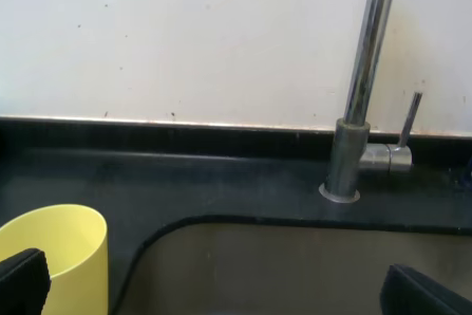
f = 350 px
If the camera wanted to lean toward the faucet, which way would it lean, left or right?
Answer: Right
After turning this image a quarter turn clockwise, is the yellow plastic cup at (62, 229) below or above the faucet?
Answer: Above
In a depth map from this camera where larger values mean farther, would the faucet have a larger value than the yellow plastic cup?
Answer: Yes
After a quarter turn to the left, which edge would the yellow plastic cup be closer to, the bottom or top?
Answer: Bottom
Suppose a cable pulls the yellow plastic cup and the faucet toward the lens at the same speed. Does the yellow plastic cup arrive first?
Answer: Yes
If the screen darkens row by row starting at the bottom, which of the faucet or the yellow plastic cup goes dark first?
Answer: The yellow plastic cup
